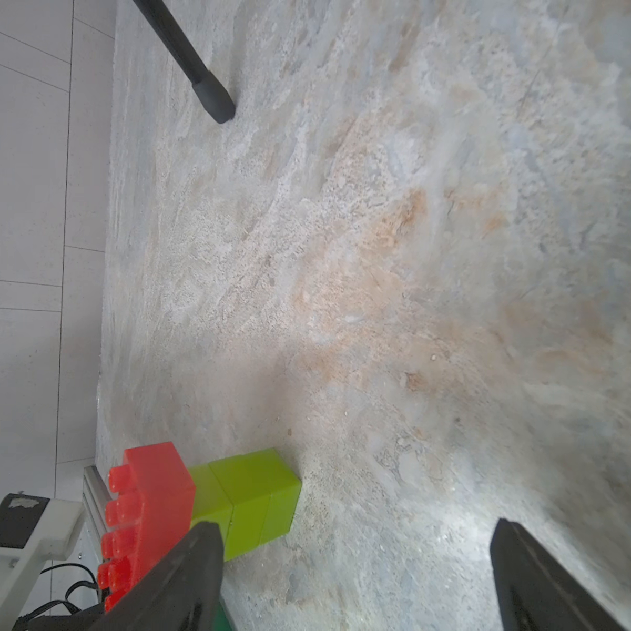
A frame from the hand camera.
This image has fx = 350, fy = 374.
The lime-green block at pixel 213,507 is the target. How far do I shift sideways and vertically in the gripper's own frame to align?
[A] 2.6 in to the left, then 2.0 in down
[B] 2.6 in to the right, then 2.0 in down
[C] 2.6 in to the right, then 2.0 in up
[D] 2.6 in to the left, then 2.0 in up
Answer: A
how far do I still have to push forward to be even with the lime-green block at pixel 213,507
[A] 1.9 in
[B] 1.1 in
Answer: A
